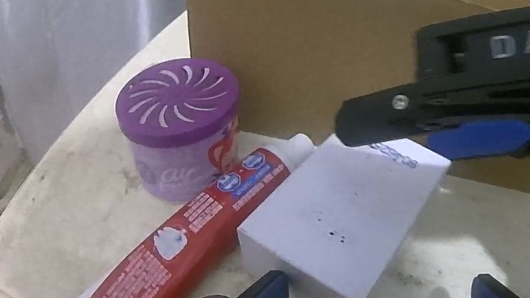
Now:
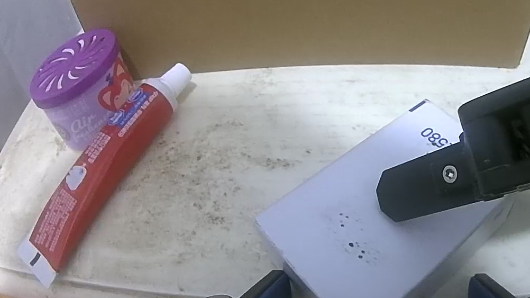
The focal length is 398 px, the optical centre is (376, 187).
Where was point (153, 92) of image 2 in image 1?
[278, 165]
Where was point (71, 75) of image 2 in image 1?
[179, 112]
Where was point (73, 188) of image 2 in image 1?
[166, 256]
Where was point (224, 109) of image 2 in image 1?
hidden
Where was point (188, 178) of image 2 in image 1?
hidden
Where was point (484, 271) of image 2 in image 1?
out of view
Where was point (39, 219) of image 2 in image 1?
[109, 279]
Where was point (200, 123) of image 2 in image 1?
hidden
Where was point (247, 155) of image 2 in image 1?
hidden
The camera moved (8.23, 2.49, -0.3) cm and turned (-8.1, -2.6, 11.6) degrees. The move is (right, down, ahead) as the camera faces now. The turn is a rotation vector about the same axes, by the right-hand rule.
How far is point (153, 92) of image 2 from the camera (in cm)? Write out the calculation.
Match in image 1: (278, 165)
Lens distortion: too large to triangulate
Depth ≈ 19.6 cm
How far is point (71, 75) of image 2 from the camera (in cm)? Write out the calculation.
Match in image 1: (179, 112)
Lens distortion: too large to triangulate
Depth ≈ 17.3 cm
